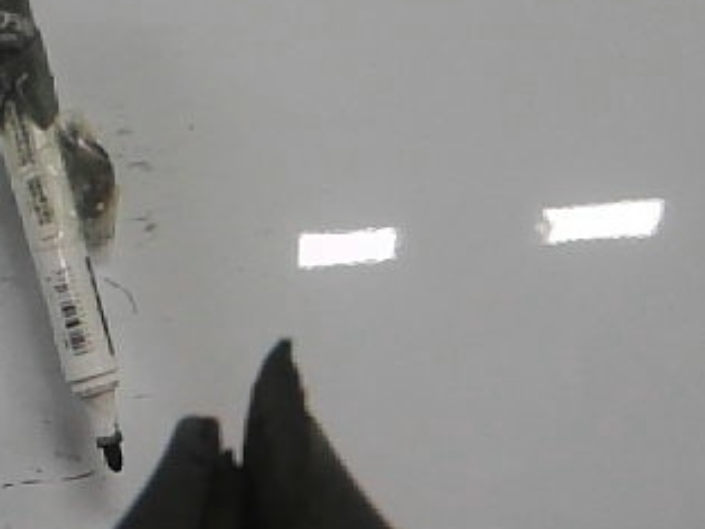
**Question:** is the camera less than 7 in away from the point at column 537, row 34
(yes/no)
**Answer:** No.

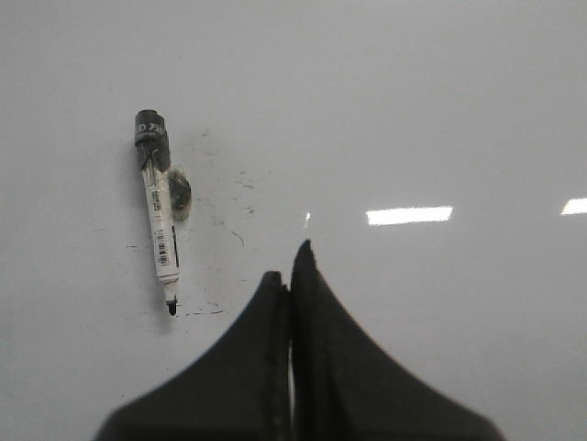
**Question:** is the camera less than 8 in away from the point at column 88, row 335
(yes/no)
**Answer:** No.

